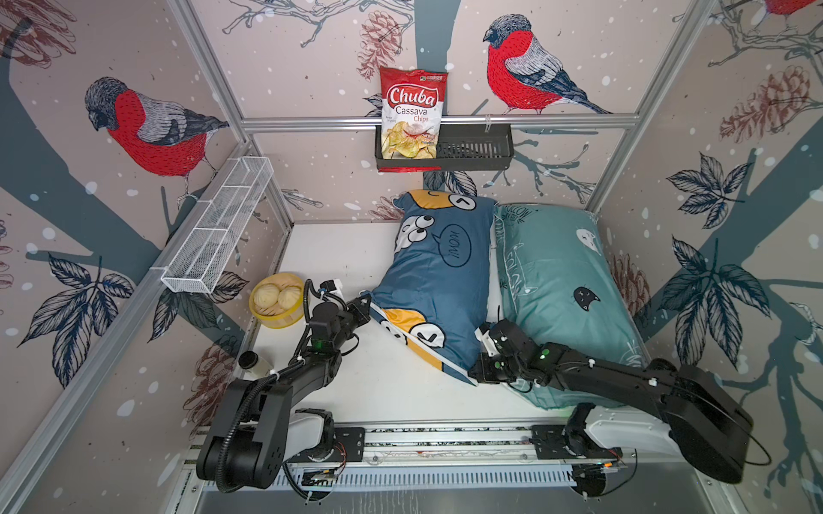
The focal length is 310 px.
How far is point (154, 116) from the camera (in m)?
0.677
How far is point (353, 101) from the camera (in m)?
0.928
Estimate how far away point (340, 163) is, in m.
1.089
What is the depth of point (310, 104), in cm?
92.6
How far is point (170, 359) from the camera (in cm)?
69.8
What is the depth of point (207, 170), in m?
0.847
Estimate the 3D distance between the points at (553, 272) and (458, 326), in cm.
31.6
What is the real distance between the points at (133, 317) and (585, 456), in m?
0.943
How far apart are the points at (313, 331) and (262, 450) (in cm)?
27.9
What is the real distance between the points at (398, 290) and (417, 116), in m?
0.485
